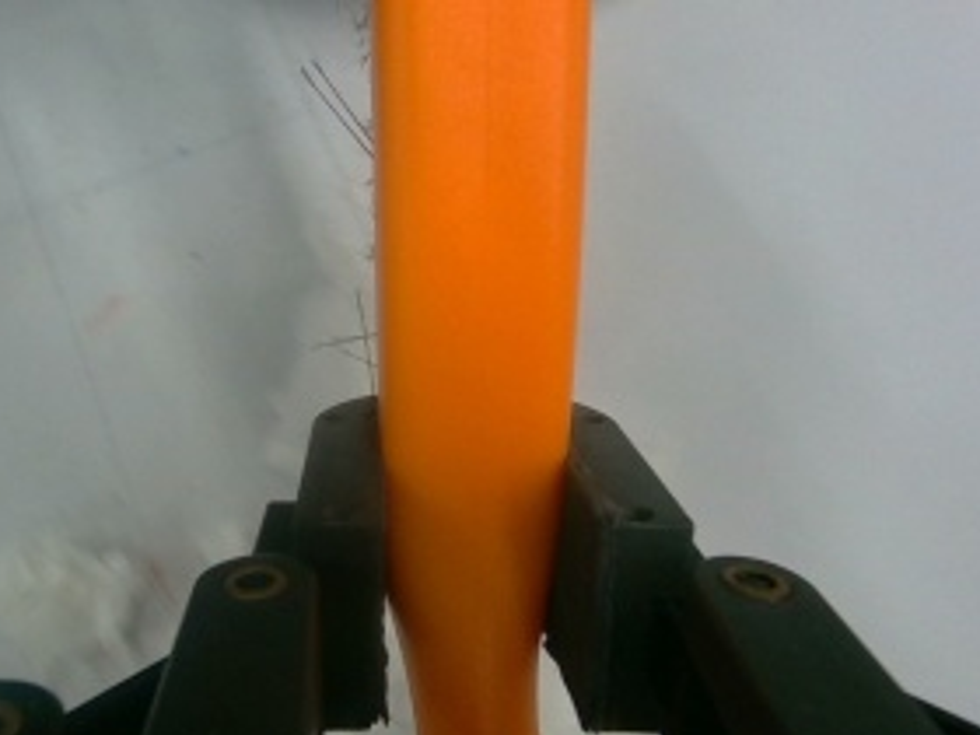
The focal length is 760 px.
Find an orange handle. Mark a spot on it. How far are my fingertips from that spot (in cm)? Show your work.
Where the fingertips would meet: at (450, 463), depth: about 11.2 cm
Orange handle: at (481, 61), depth: about 7.6 cm
Forward = object depth - fingertip depth = 7.6 - 11.2 = -3.6 cm
Right of the fingertips: about 0.0 cm
Down from the fingertips: about -4.2 cm
Straight-line distance = sqrt(forward^2 + right^2 + down^2) = sqrt((-3.6)^2 + 0.0^2 + (-4.2)^2) = 5.5 cm
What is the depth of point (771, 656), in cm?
6.1
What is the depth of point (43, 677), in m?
0.20
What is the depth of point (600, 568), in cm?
7.7
